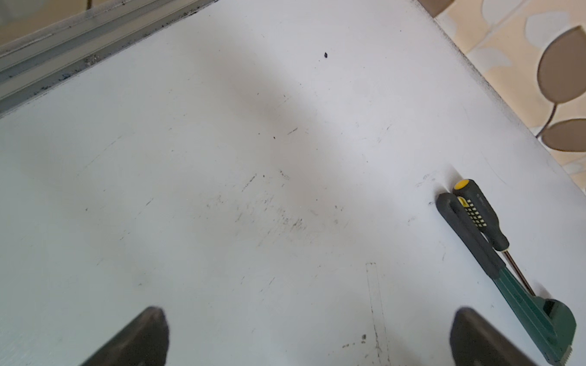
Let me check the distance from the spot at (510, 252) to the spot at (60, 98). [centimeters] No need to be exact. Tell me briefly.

Estimated: 49 cm.

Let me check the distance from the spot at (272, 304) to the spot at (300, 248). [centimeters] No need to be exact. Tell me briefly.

Estimated: 5 cm.

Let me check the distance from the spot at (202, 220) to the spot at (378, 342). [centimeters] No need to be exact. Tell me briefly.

Estimated: 18 cm.

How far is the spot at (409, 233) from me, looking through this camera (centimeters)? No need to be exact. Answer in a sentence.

It's roughly 31 cm from the lens.

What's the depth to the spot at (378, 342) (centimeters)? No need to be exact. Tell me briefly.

26 cm or so.

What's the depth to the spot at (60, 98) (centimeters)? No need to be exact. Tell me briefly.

Close to 22 cm.

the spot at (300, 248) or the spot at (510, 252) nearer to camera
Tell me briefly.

The spot at (300, 248), it seems.

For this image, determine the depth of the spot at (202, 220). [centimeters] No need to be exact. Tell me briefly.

About 23 cm from the camera.

